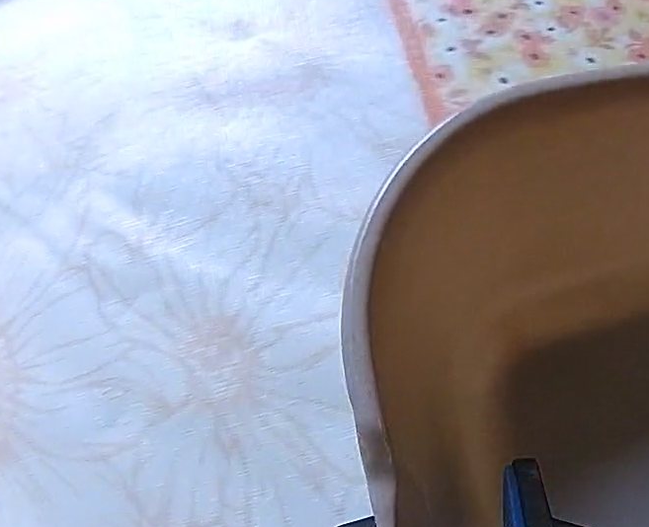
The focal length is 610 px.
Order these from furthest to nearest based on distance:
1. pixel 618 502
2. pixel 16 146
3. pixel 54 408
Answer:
1. pixel 16 146
2. pixel 54 408
3. pixel 618 502

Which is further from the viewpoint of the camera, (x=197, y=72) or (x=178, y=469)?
(x=197, y=72)

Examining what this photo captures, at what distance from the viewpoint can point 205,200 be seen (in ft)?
0.557

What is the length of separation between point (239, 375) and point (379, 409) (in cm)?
7.3

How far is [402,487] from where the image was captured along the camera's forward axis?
83 mm

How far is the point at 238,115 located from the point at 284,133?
0.016m

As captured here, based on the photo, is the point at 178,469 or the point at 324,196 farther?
the point at 324,196

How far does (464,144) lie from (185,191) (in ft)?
0.300

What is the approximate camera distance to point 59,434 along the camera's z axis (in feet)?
0.492

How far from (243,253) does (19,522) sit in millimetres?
98

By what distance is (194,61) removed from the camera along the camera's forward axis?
189 millimetres

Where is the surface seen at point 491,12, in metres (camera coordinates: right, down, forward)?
(0.052, -0.086, 0.188)

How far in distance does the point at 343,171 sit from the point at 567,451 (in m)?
0.096

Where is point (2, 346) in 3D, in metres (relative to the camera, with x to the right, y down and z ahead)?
(-0.096, 0.021, 0.161)

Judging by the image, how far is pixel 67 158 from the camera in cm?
18.0

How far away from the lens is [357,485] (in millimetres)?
139

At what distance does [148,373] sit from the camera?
0.154 meters

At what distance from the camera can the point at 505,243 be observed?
132 millimetres

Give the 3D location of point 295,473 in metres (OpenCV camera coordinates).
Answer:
(-0.008, 0.050, 0.141)

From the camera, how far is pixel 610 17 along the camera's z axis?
0.186 m

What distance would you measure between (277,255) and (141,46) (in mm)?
94

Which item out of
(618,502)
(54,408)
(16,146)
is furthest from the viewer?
(16,146)
